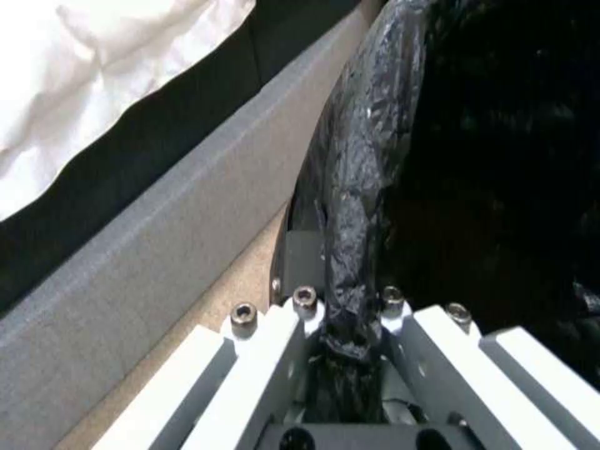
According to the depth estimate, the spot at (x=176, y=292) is 48 centimetres from the camera.
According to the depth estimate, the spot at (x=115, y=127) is 35 centimetres from the camera.
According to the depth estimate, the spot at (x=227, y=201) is 51 centimetres from the camera.
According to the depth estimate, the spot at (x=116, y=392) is 45 centimetres from the camera.
